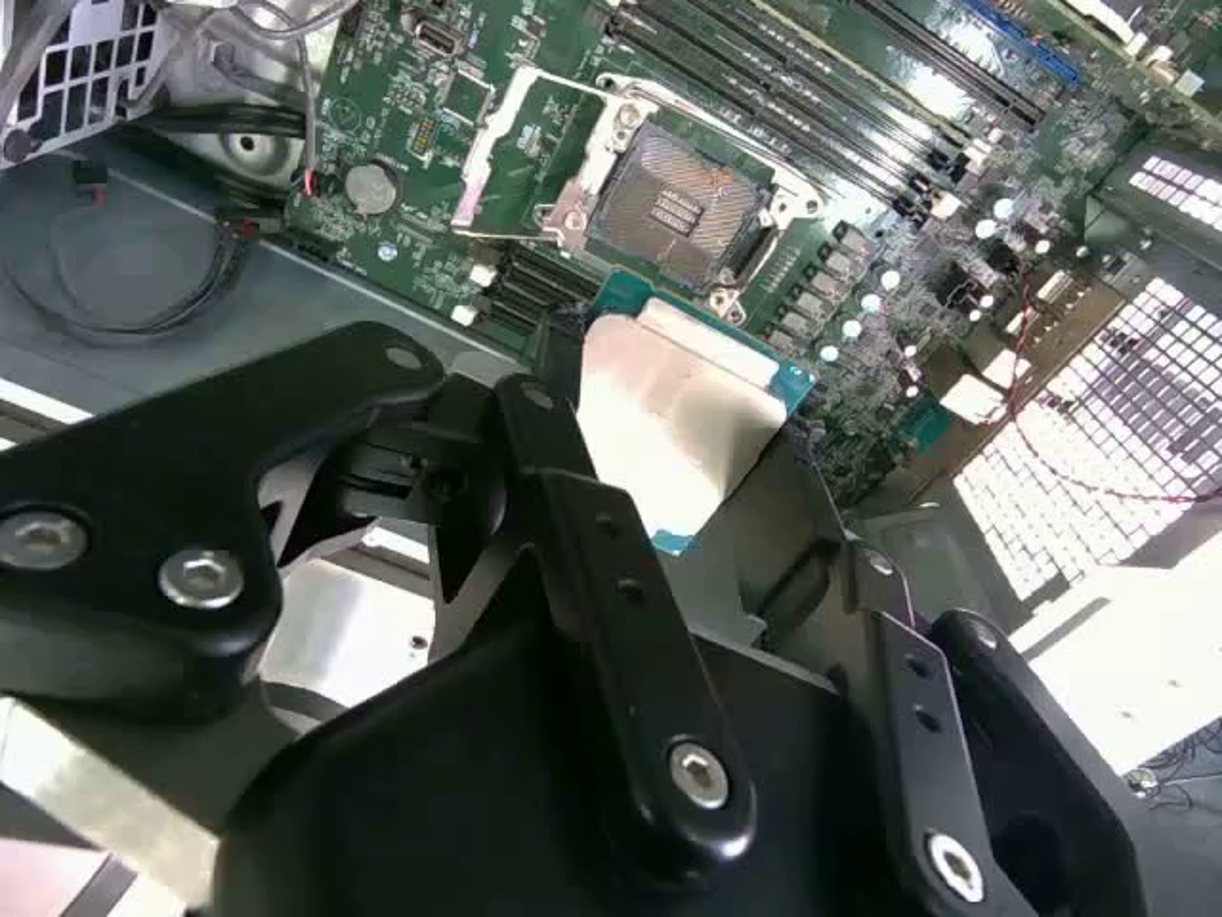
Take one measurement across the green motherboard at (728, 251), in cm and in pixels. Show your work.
Physical span ≈ 31.5 cm
Endpoints: (327, 251), (1079, 251)
Span in pixels = 1079 − 327 = 752 px
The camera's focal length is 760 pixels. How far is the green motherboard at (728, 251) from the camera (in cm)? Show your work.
Distance = focal length × physical span / span in pixels = 760 × 31.5 / 752 = 31.8 cm
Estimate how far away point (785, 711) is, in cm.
8.7
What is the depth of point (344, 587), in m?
0.419
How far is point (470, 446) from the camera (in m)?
0.107
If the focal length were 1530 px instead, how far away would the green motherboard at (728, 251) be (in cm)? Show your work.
Distance = focal length × physical span / span in pixels = 1530 × 31.5 / 752 = 64.1 cm
